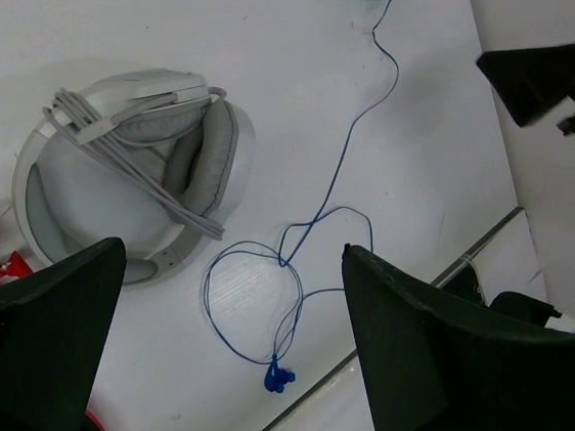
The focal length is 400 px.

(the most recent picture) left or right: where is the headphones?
left
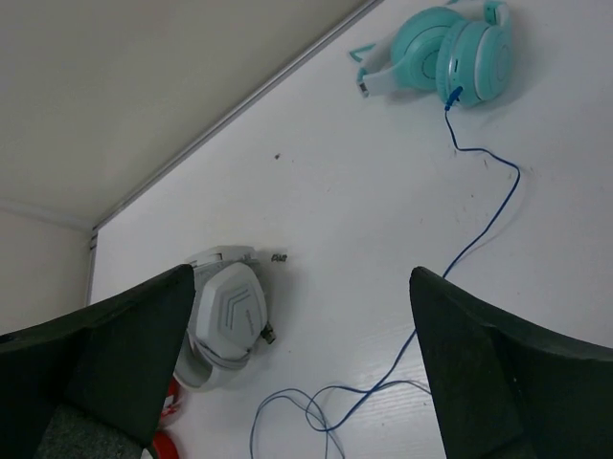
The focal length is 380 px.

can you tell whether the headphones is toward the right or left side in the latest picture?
right
